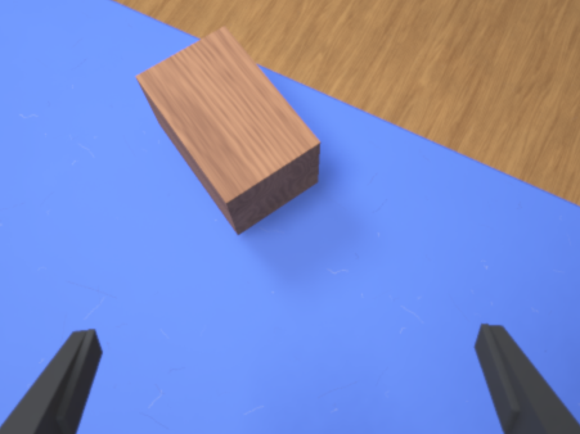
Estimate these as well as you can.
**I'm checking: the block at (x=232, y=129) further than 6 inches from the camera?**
yes

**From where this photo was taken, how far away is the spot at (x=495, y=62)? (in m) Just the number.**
1.024

